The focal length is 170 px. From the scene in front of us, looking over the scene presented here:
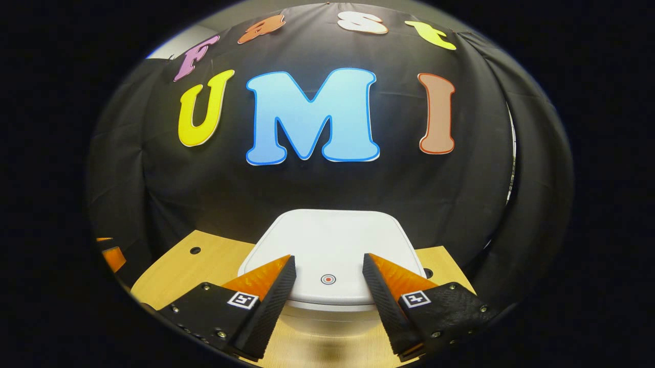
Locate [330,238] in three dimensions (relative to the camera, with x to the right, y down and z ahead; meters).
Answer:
(0.002, 0.075, 0.206)

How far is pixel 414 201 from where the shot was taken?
47.2 cm

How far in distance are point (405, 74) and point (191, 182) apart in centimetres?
83.8

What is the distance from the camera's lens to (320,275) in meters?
0.139

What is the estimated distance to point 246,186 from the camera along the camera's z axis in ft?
1.483

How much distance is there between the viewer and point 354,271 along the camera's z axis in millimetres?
143

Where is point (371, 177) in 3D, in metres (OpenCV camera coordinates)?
(0.118, -0.036, 0.432)

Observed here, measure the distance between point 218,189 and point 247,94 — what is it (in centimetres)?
35.7

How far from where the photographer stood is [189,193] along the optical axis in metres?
0.485

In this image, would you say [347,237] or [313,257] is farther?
[347,237]

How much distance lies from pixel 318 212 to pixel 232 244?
1.627 ft

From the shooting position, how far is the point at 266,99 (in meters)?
0.346

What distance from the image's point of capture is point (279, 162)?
40.9 cm

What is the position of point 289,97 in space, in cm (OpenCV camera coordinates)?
(-9.9, -26.1, 34.5)

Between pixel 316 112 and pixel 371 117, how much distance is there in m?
0.138

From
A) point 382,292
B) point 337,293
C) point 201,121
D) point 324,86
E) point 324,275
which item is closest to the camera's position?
point 382,292

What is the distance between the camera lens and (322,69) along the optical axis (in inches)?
12.96

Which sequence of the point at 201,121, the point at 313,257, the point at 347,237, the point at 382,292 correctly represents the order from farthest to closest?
the point at 201,121, the point at 347,237, the point at 313,257, the point at 382,292

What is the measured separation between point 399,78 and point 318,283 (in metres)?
0.539

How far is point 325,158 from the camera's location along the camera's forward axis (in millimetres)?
405

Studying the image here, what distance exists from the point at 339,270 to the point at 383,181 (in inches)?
13.64

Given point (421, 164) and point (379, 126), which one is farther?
point (421, 164)

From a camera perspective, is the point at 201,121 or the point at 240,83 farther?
the point at 201,121
